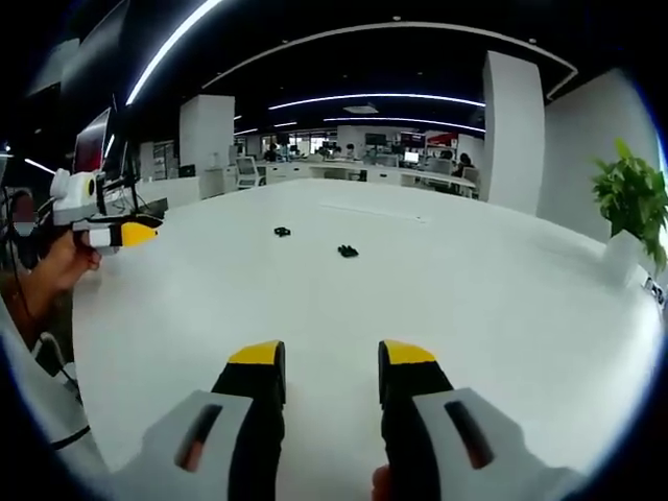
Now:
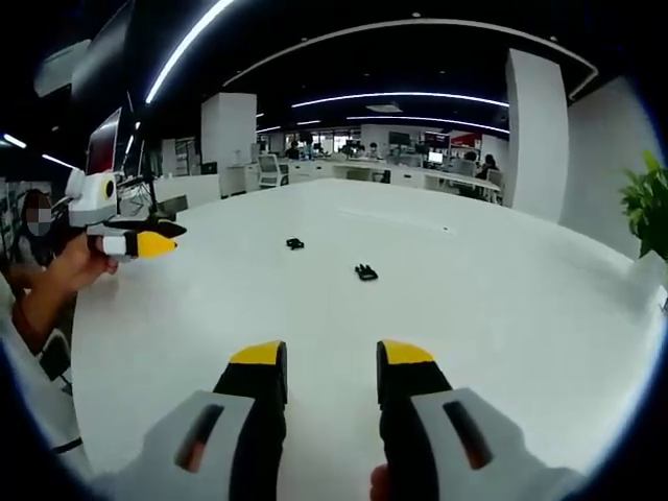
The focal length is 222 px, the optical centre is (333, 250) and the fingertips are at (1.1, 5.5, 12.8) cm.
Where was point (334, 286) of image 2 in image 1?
[321, 278]
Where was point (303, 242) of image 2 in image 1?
[289, 230]
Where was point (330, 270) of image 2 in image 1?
[317, 261]
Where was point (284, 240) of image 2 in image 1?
[271, 229]
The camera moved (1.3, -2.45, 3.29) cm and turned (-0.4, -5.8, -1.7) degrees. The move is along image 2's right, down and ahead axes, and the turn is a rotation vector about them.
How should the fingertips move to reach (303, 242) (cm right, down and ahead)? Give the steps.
In image 1: (289, 230)
Lens distortion: too large to triangulate
Depth ≈ 33.4 cm
Right of the camera = (x - centre x) × depth / focal length = (303 - 333) × 33.4 / 222 = -4.5 cm
Down from the camera = (y - centre y) × depth / focal length = (242 - 250) × 33.4 / 222 = -1.2 cm
From the fingertips = (right, down, depth) - fingertips = (-4.5, -1.2, 33.4) - (1.1, 5.5, 12.8) = (-5.6, -6.7, 20.6) cm
Is that point where the fingertips would close? no
